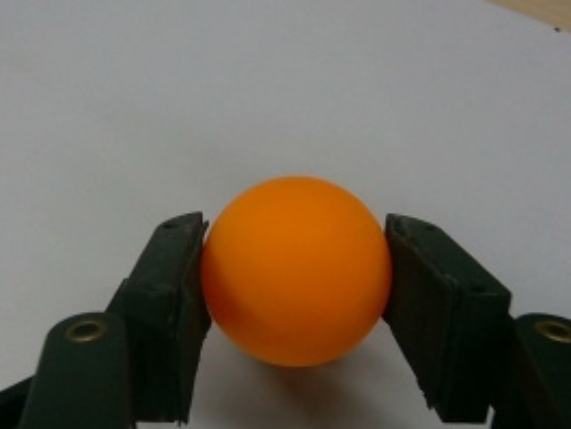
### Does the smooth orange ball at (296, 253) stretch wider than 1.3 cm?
yep

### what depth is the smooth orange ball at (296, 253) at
Close to 7.6 cm.

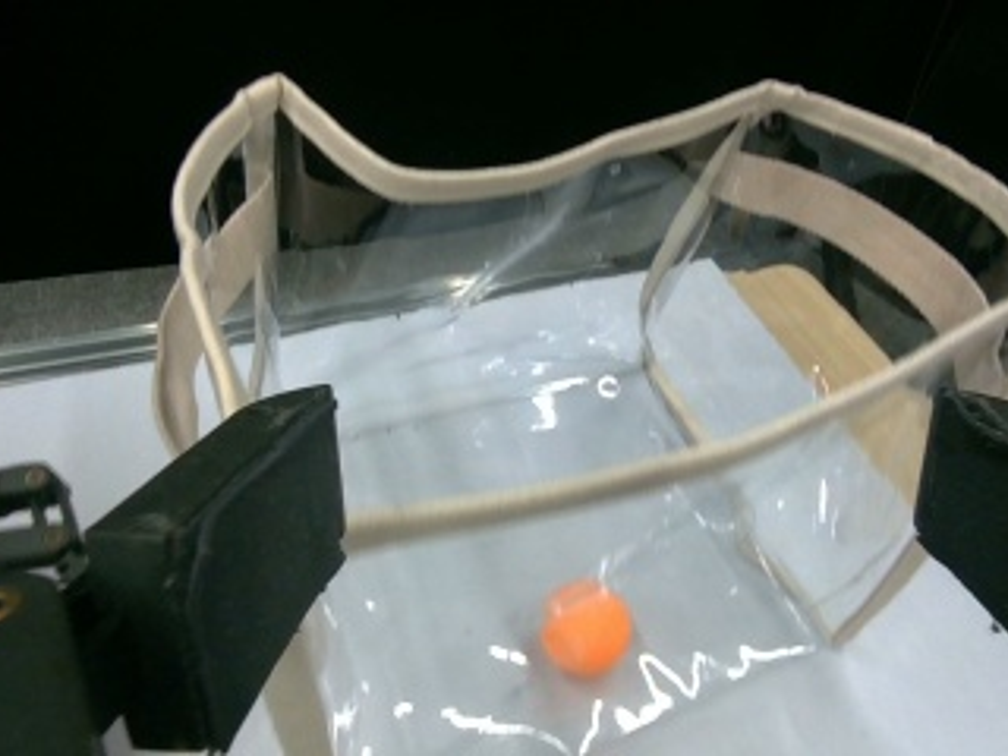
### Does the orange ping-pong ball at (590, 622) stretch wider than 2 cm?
yep

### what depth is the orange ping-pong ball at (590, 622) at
Close to 30.9 cm.

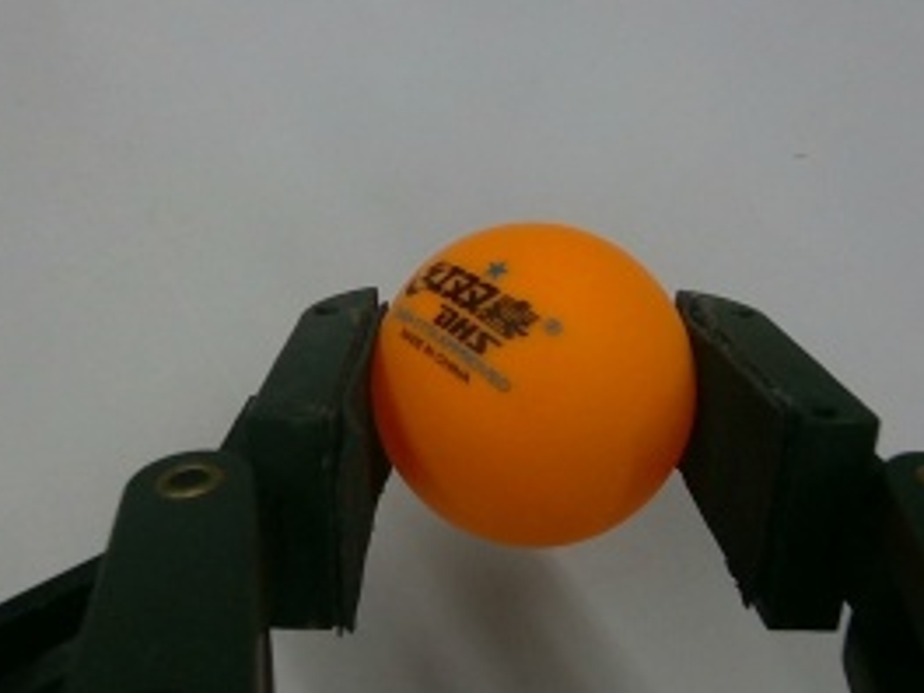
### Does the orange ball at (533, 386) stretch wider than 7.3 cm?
nope

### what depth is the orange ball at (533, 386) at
Close to 6.5 cm.

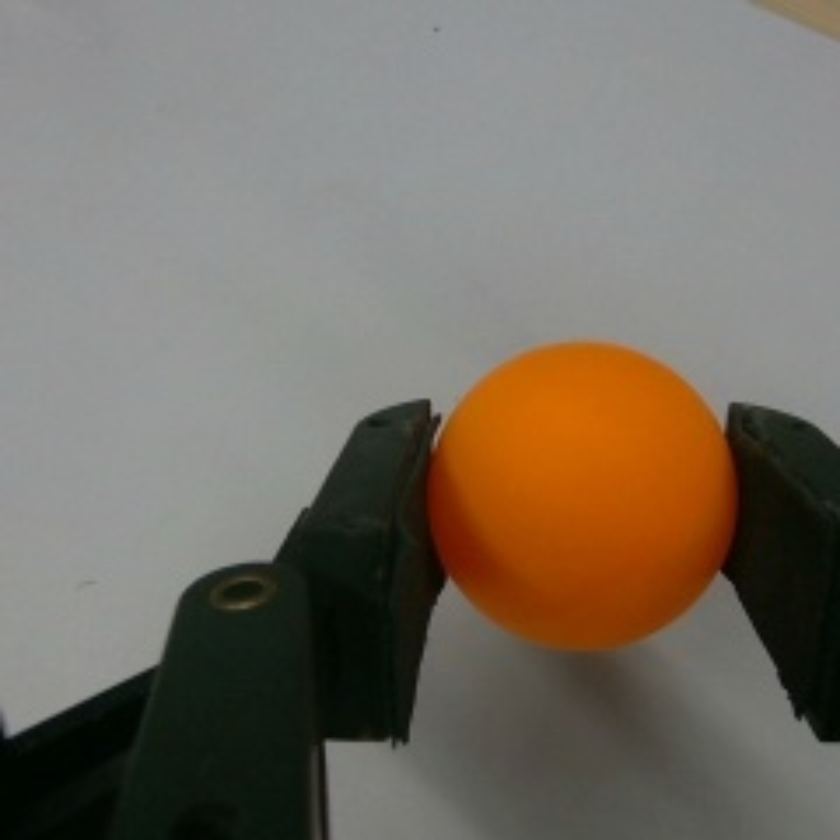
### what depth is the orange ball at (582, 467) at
Close to 7.5 cm.

